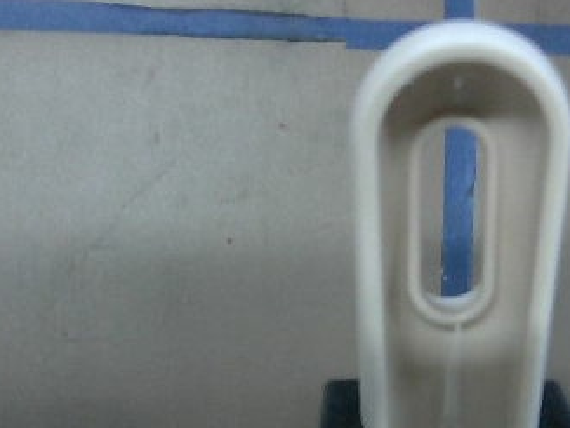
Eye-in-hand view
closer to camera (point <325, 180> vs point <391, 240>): point <391, 240>
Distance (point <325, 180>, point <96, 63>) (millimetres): 81
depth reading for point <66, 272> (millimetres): 266
